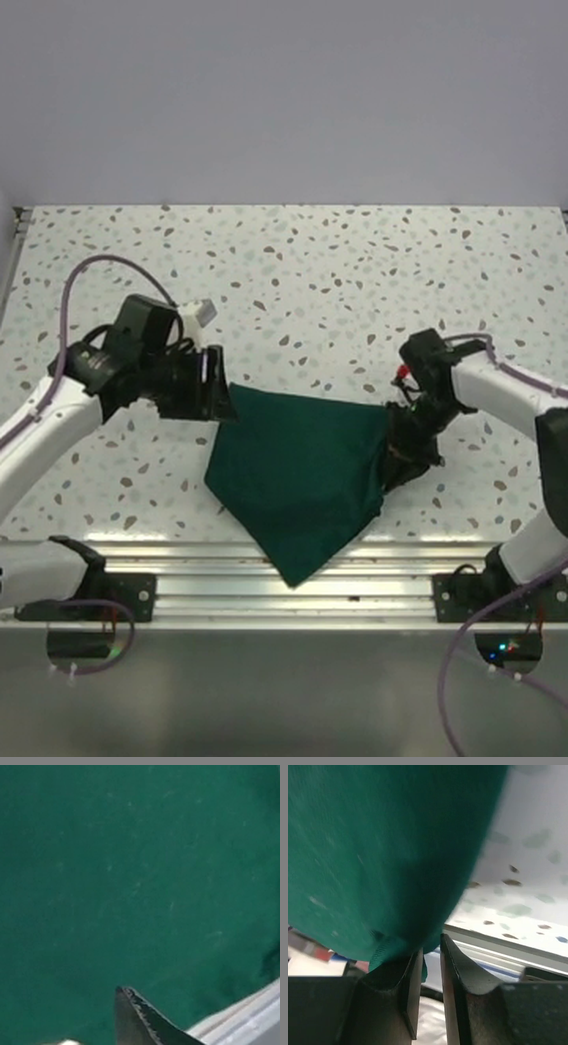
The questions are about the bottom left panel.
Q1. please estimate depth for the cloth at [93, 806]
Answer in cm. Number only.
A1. 23.7

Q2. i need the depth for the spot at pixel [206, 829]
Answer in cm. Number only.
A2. 28.2

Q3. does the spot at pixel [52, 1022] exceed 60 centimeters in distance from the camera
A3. no

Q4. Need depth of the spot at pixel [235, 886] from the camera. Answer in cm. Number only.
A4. 30.8

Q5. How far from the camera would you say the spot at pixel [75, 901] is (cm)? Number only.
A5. 24.5

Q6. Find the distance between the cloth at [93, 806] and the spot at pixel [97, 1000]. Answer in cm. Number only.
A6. 10.9

